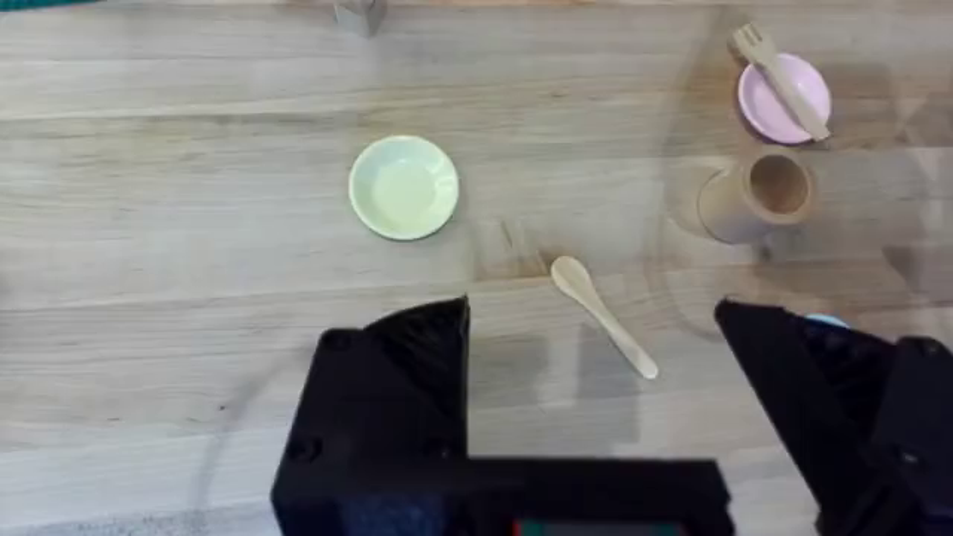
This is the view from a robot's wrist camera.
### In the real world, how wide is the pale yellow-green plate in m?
0.078 metres

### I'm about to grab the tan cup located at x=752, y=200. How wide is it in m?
0.053 metres

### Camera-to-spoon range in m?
0.404 metres

